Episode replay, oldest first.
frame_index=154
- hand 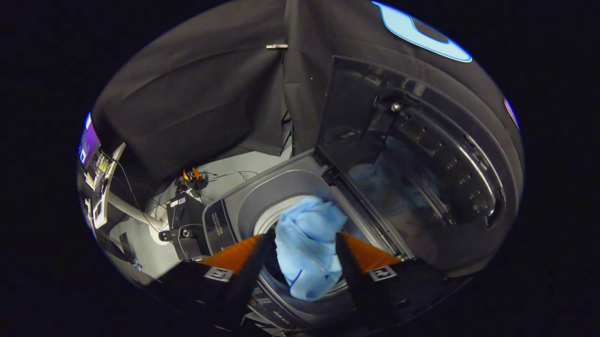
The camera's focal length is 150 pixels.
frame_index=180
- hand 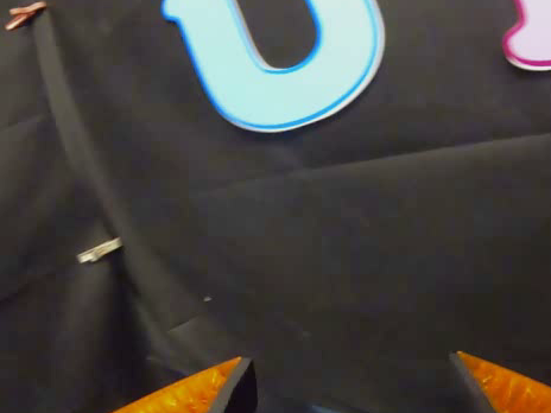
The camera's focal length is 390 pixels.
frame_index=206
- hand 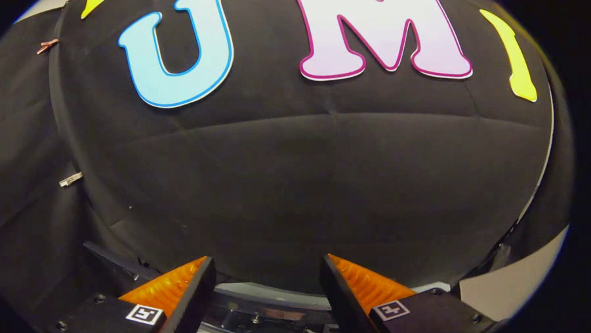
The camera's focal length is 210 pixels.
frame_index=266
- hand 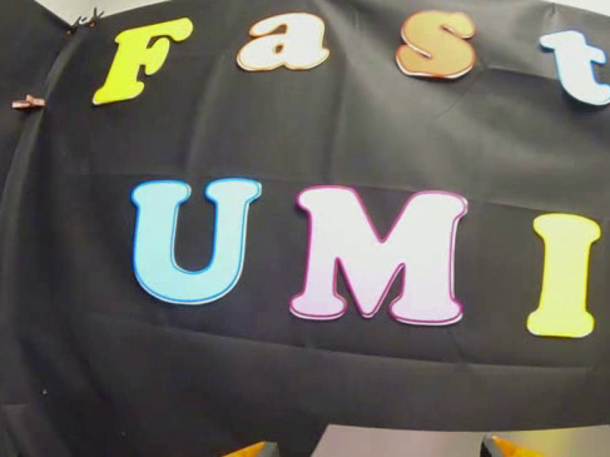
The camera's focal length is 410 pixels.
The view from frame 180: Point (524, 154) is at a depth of 326 millimeters.
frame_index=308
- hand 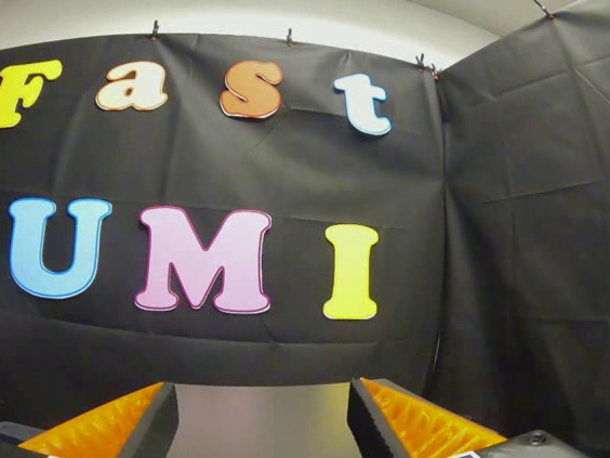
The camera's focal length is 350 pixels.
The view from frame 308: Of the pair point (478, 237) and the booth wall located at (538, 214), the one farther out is point (478, 237).
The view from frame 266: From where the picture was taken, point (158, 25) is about 1107 millimeters away.
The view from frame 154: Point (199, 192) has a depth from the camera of 1036 millimeters.
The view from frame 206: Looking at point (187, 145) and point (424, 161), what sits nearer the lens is point (424, 161).
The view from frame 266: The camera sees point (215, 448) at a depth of 774 millimeters.
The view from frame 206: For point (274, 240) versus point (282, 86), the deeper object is point (274, 240).
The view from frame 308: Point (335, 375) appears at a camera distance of 856 millimeters.
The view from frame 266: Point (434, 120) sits 848 millimeters from the camera.
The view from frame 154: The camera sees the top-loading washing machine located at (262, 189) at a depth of 277 millimeters.
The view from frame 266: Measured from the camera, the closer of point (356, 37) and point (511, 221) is point (511, 221).
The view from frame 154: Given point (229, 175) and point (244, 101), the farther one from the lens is point (229, 175).
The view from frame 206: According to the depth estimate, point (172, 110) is 415 millimeters from the camera.
